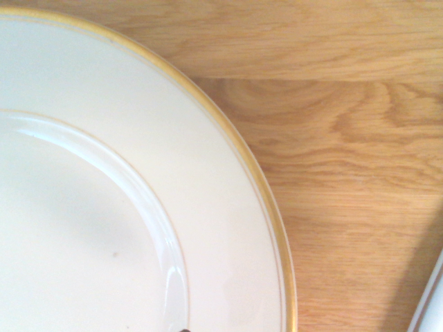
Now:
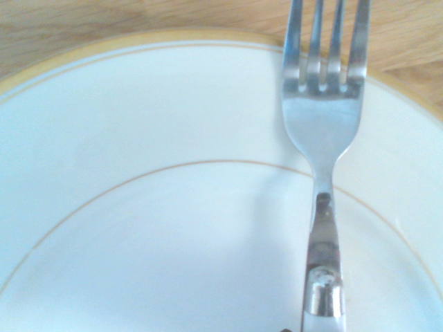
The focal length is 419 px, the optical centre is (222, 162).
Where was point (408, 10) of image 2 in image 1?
[262, 30]
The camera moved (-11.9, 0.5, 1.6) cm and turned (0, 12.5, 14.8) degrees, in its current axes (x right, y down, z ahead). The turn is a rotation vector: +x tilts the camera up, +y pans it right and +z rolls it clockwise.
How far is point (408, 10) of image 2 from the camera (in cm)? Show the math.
Match in image 1: (262, 30)
Lens distortion: small
Without the rotation = (262, 30) rotated by (0, -12.5, -14.8) degrees = (136, 34)
Shift in x = 136 - 408 = -272 px
Pixels from centre = 136 - 222 = -86 px
Depth = (focal length · move right - pixels from centre · move ahead) / shift = (419 · (-11.9) - (-86) · 1.6) / (-272) = (-4986.1 - (-137.6)) / (-272) = -4848.5 / (-272) = 17.8 cm
